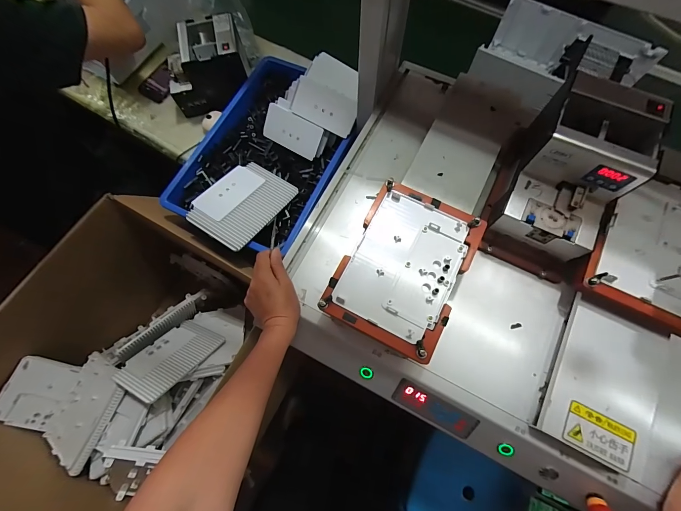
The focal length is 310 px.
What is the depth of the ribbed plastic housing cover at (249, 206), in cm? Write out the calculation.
Edges: (207, 234), (272, 173)
True size ≈ 17.9 cm
Size in the image = sqrt((272 - 207)^2 + (234 - 173)^2) = 89 px
Distance = focal length * true size / size in the image = 310 * 17.9 / 89 = 62.3 cm
